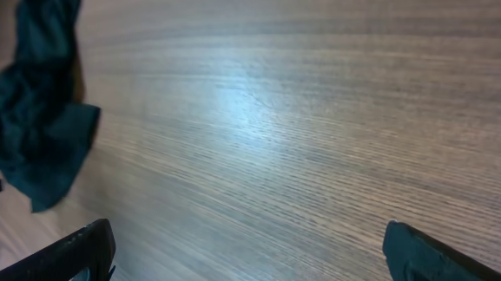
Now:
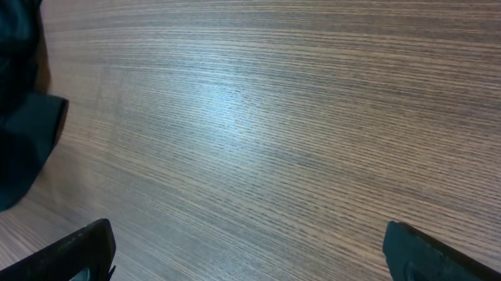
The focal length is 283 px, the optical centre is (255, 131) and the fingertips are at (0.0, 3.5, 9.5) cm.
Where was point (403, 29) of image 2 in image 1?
[401, 29]
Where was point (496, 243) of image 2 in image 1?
[495, 228]
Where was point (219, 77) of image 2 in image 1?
[233, 82]
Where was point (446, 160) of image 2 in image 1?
[445, 150]
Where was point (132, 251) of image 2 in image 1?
[160, 244]
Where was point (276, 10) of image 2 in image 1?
[283, 18]
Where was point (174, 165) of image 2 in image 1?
[195, 163]
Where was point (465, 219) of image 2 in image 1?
[465, 206]
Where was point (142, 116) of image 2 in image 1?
[165, 120]
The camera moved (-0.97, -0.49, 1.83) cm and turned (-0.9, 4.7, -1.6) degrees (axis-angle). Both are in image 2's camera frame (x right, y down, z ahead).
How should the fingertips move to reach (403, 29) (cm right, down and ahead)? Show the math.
Same point in image 1: (401, 29)
Lens distortion: small
Without the rotation = (401, 29) rotated by (0.9, -4.7, 1.6) degrees = (376, 32)
Disparity in x = 376 - 403 = -27 px
Pixels from centre = 376 - 255 = 121 px
Depth = (focal length * move right - pixels from centre * move ahead) / disparity = (283 * (-0.97) - 121 * 1.83) / (-27) = (-274.51 - 221.43) / (-27) = -495.94 / (-27) = 18.4 cm
Right of the camera ~ 9.8 cm
Down from the camera ~ -6.7 cm
Offset = (right, down, depth) - fingertips = (9.8, -6.7, 18.4) - (0.0, 3.5, 9.5) = (9.8, -10.2, 8.9) cm
Between the fingers? no
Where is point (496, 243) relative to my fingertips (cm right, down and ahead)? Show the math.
Same point in image 1: (495, 228)
Lens distortion: small
Without the rotation = (495, 228) rotated by (0.9, -4.7, 1.6) degrees = (454, 223)
Disparity in x = 454 - 496 = -42 px
Pixels from centre = 454 - 255 = 199 px
Depth = (focal length * move right - pixels from centre * move ahead) / disparity = (283 * (-0.97) - 199 * 1.83) / (-42) = (-274.51 - 364.17) / (-42) = -638.68 / (-42) = 15.2 cm
Right of the camera ~ 13.1 cm
Down from the camera ~ 6.1 cm
Offset = (right, down, depth) - fingertips = (13.1, 6.1, 15.2) - (0.0, 3.5, 9.5) = (13.1, 2.6, 5.7) cm
Between the fingers? no
